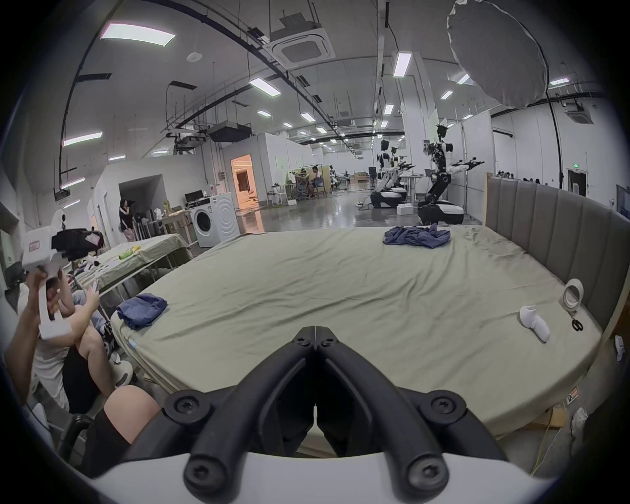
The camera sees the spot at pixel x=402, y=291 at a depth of 0.514 m.
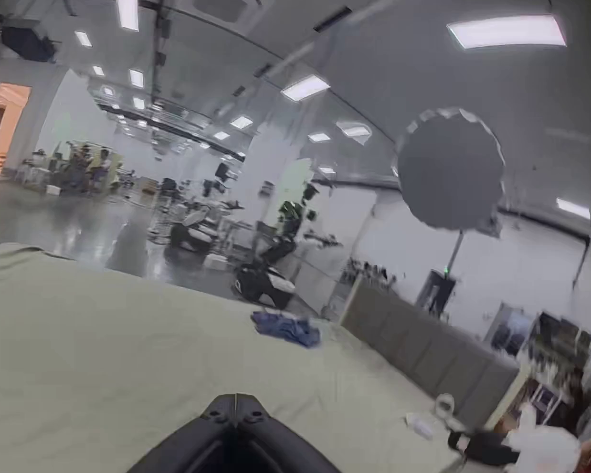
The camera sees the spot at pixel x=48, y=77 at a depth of 4.077 m.
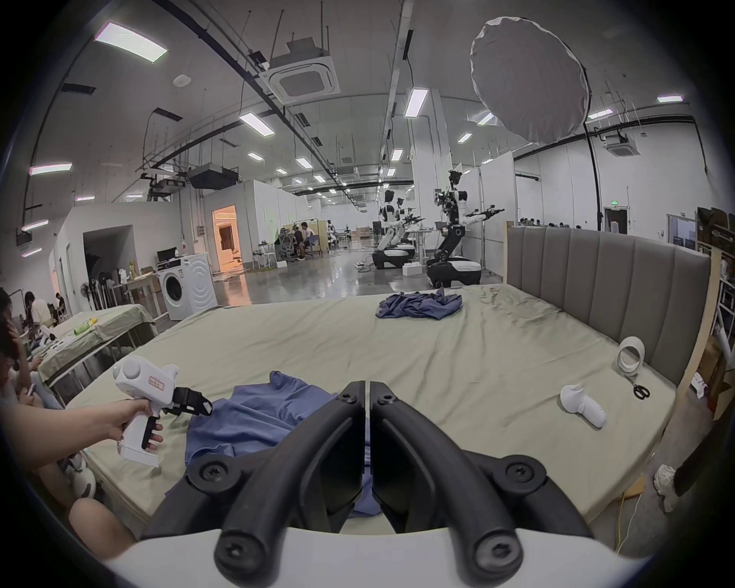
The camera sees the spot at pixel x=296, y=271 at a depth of 5.168 m.
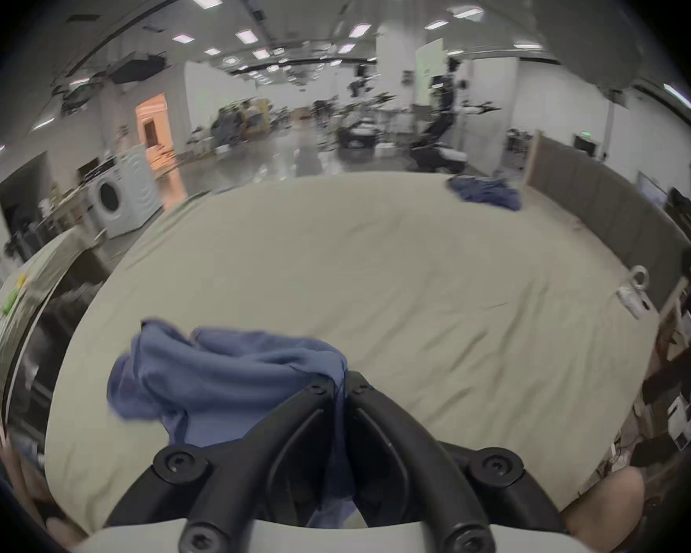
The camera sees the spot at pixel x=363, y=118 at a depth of 3.491 m.
